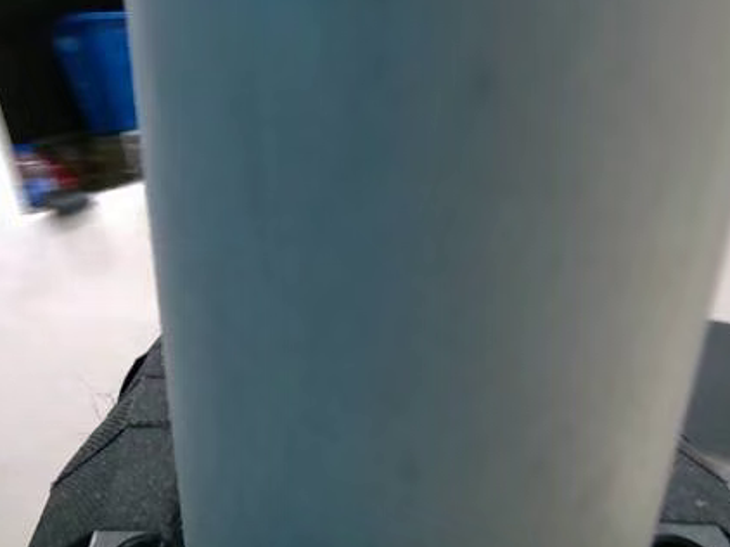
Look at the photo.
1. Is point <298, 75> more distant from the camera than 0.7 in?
Yes
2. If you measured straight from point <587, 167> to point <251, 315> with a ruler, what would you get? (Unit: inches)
1.0
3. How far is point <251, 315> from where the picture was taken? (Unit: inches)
2.1
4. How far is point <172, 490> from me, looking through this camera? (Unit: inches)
2.5
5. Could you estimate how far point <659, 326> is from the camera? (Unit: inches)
2.2
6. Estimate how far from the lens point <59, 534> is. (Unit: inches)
2.4
